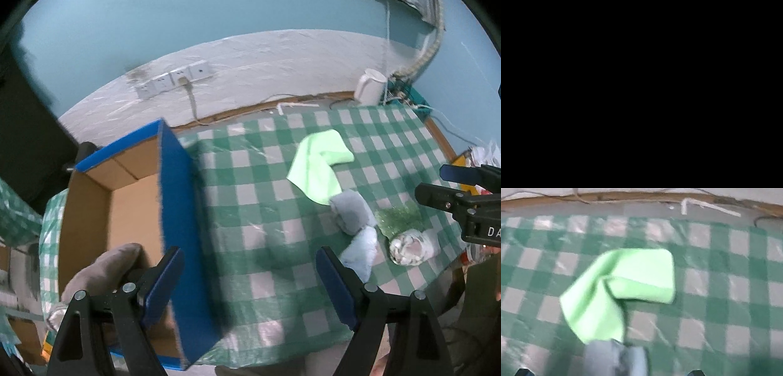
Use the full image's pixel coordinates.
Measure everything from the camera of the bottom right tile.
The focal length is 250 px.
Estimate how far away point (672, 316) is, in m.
0.30
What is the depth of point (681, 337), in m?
0.28
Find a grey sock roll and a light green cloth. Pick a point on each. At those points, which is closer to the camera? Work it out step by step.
Grey sock roll: at (603, 367), depth ~ 24.2 cm
Light green cloth: at (620, 287), depth ~ 29.2 cm
Depths: 24.2 < 29.2
Closer to the camera: grey sock roll
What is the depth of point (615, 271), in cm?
32.4
